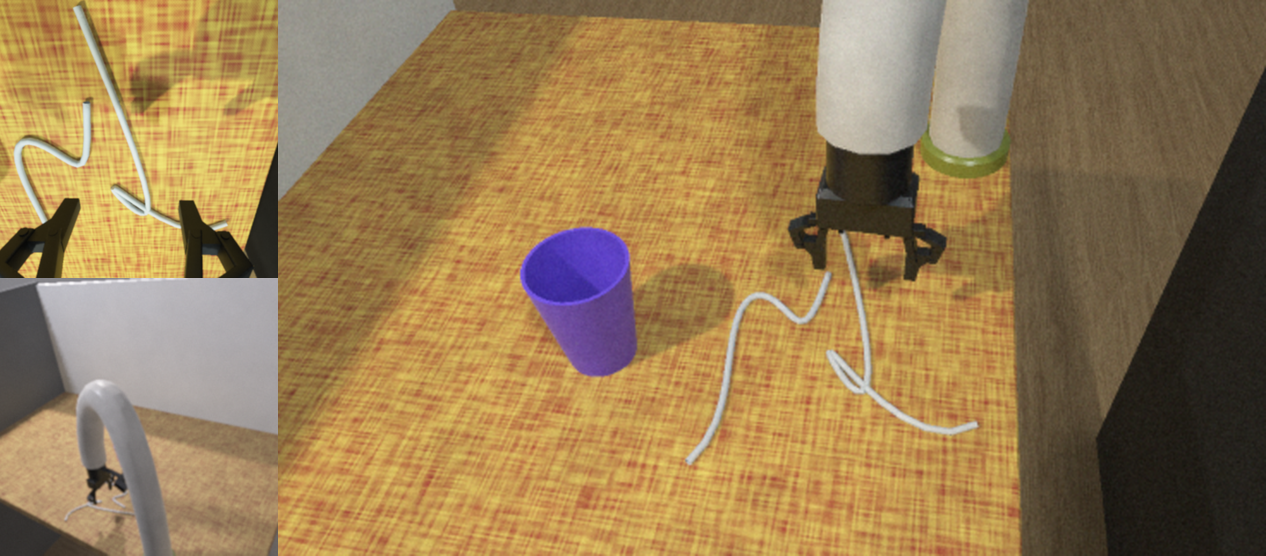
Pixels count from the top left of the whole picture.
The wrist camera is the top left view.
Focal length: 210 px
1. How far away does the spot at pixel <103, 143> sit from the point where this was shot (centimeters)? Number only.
18.6
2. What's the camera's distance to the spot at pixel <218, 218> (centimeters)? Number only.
22.8
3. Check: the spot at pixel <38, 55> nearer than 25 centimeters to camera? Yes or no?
Yes
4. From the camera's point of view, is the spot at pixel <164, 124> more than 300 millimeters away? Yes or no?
No
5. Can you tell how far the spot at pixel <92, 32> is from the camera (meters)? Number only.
0.142
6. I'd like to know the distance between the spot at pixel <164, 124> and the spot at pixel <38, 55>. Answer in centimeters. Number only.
10.8
